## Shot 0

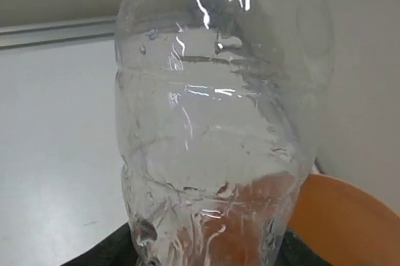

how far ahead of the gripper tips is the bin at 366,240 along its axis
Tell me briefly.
That'd be 12.2 cm.
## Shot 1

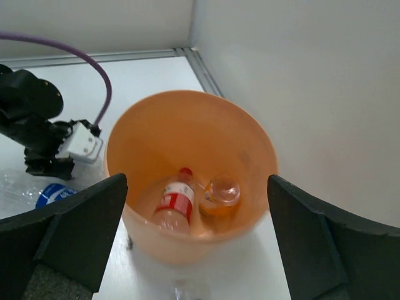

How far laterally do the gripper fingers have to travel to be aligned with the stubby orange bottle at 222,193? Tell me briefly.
Should be 3.6 cm to the right.
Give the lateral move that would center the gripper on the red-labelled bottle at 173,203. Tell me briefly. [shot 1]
I'd say 4.7 cm to the left.
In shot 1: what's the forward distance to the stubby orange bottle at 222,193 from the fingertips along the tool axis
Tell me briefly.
Around 14.7 cm to go.
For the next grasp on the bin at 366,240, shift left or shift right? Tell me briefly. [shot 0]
Pretty sure it's right.
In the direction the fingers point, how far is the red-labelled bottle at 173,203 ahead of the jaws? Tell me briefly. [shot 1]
Approx. 10.3 cm.
